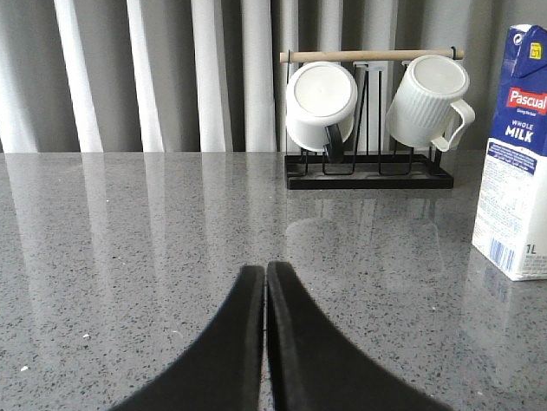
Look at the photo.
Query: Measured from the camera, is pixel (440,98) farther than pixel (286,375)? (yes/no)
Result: yes
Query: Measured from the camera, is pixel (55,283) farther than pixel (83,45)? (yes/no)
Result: no
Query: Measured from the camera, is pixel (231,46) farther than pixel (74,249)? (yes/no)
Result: yes
